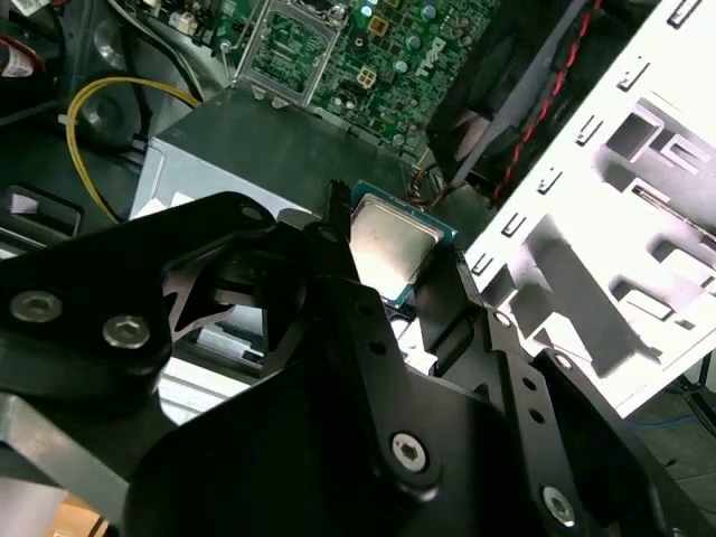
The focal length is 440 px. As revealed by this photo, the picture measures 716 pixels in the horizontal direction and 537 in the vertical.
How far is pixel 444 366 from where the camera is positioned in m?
0.125

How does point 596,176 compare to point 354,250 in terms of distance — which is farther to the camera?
point 596,176

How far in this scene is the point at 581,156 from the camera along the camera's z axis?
0.542ft

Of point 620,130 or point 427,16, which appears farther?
point 620,130

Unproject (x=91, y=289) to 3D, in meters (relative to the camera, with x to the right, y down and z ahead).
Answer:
(-0.042, 0.004, 0.069)

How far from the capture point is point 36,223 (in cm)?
20.7

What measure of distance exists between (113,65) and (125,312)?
0.313 meters

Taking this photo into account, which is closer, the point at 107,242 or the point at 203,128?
the point at 107,242

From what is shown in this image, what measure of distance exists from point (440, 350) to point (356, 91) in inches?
8.78

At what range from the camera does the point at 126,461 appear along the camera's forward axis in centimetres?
5.9

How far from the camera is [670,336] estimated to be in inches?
17.16

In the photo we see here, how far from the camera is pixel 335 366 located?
0.077 meters

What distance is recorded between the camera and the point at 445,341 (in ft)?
0.430

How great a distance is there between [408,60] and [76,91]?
0.236 metres

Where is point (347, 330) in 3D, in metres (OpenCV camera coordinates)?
(-0.002, 0.012, 0.080)

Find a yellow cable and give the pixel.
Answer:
(73, 120)

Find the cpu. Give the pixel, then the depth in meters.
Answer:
[386, 239], 0.147 meters

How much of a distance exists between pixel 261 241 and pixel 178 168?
10.6 cm

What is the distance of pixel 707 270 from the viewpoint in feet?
1.224
